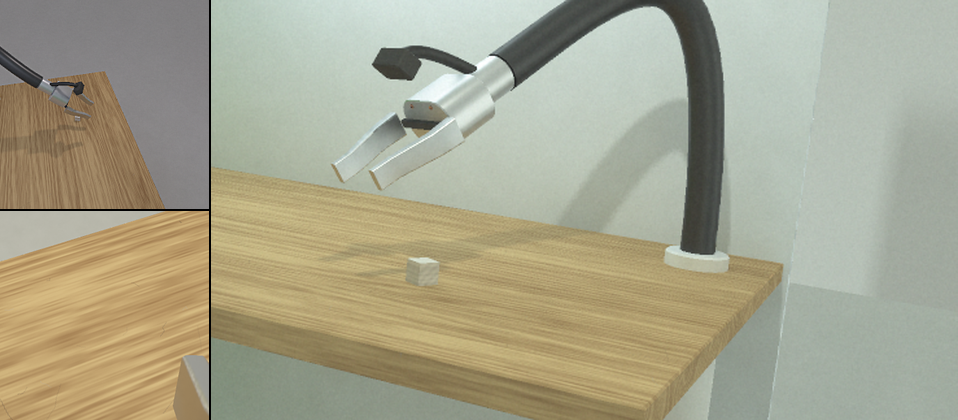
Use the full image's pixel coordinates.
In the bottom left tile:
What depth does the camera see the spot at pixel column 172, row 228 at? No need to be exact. It's about 12 inches away.
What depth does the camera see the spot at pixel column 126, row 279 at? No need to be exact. It's about 10 inches away.
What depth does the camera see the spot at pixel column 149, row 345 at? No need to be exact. It's about 9 inches away.
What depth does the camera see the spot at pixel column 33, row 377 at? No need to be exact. It's about 9 inches away.
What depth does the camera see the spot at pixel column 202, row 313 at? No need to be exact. It's about 10 inches away.
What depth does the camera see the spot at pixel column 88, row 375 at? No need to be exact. It's about 9 inches away.
